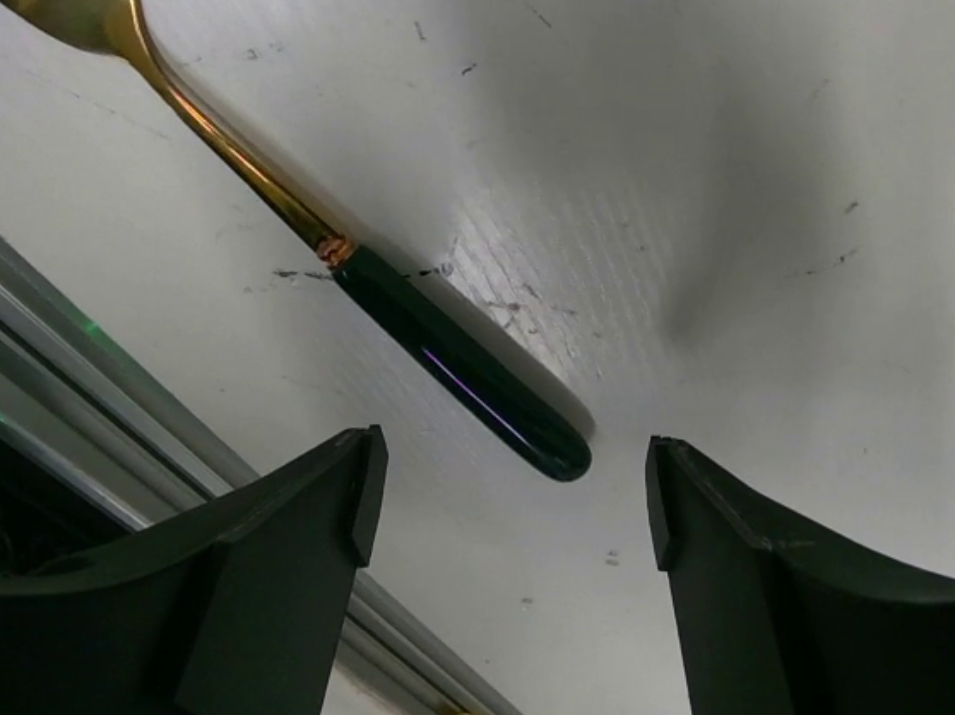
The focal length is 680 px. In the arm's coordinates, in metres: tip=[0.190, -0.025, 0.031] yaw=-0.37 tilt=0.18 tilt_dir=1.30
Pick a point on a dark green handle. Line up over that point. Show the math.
Dark green handle: at (524, 421)
Where the gripper would land: (514, 393)
Gap right in the picture ≈ 0.002 m
Gap up in the picture ≈ -0.009 m
Picture right, in the arm's axes = (cos(yaw), sin(yaw)) = (cos(-0.37), sin(-0.37)) = (0.932, -0.362)
Picture up, in the arm's axes = (-sin(yaw), cos(yaw)) = (0.362, 0.932)
Move = gap right × picture right + gap up × picture up = 0.002 × (0.932, -0.362) + (-0.009) × (0.362, 0.932) = (-0.001, -0.009) m
Goal = tip + move = (0.190, -0.025) + (-0.001, -0.009) = (0.189, -0.034) m
Distance to move = √((-0.001)² + (-0.009)²) = 0.009 m
Lined up to begin with (within 0.02 m)? 0.009 < 0.02, so yes
